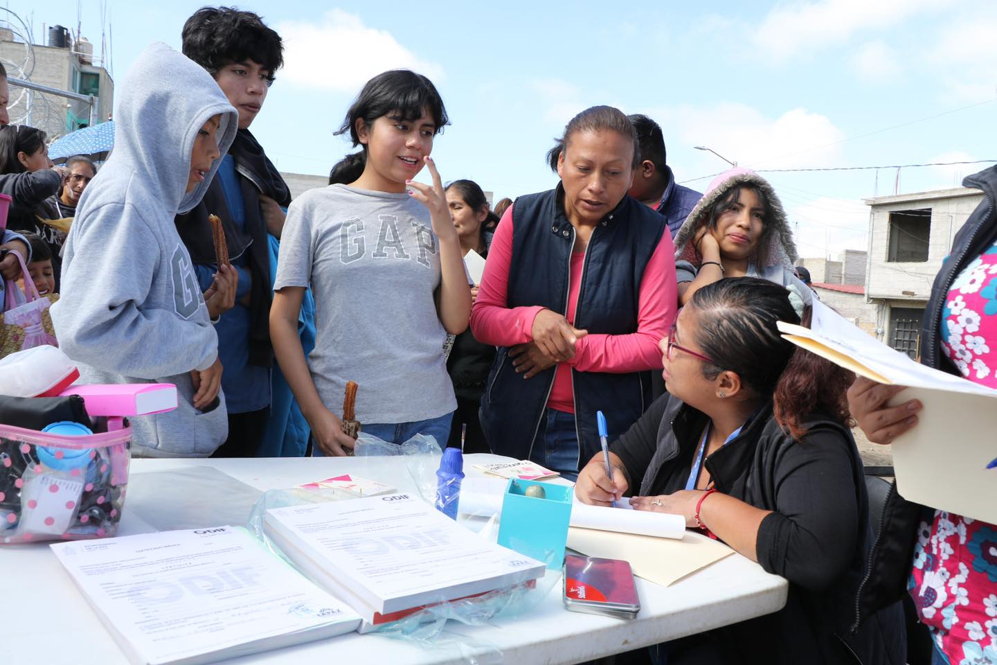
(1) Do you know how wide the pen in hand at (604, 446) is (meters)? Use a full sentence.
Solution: Measured across, the pen in hand at (604, 446) comes to 0.01 m.
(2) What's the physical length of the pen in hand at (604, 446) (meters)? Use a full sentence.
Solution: Physically, the pen in hand at (604, 446) is about 0.14 m in length.
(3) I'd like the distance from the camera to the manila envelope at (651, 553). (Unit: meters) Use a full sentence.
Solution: The depth of the manila envelope at (651, 553) is 1.18 m.
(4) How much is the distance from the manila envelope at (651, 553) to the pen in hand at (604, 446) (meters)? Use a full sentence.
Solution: Measured point to point, the manila envelope at (651, 553) and the pen in hand at (604, 446) are 0.20 m apart.
